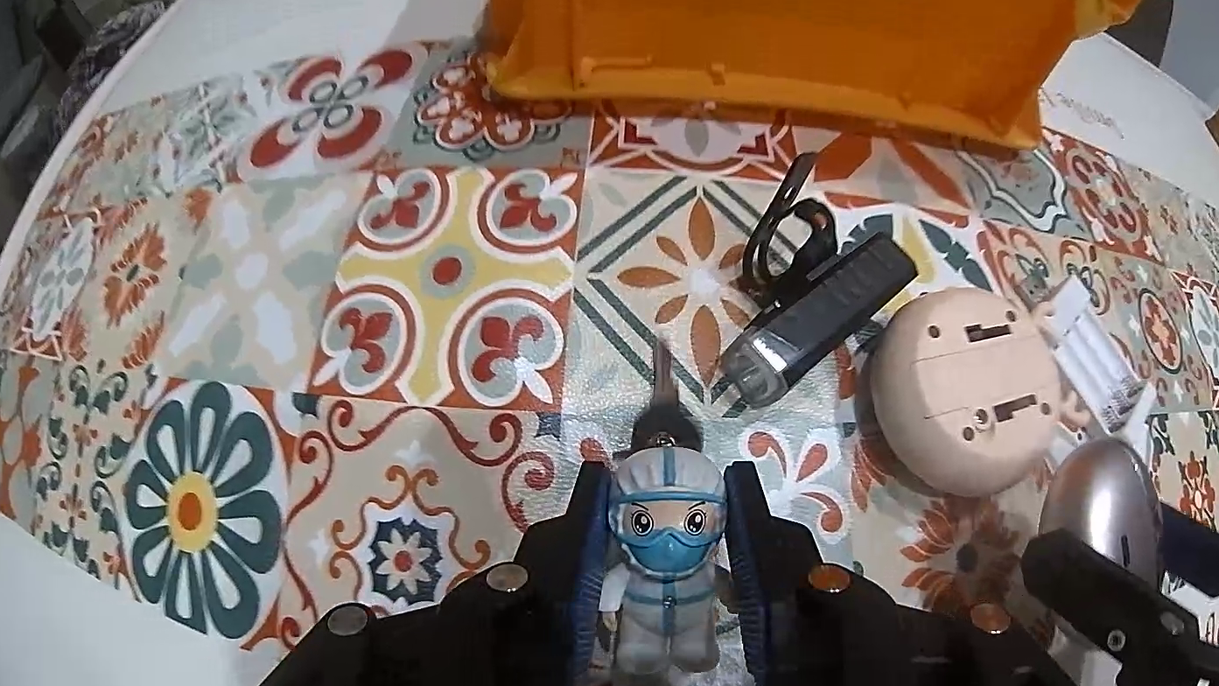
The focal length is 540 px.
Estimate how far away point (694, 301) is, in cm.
18.6
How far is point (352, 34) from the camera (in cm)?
24.1
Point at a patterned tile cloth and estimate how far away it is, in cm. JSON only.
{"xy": [325, 322], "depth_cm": 16.7}
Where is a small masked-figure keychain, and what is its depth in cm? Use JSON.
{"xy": [670, 496], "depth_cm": 10.5}
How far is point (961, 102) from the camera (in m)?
0.228
